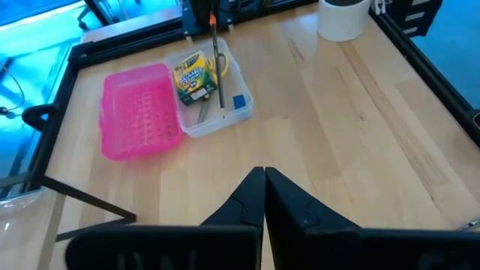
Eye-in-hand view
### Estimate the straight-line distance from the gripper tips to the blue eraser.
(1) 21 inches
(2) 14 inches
(2) 14 inches

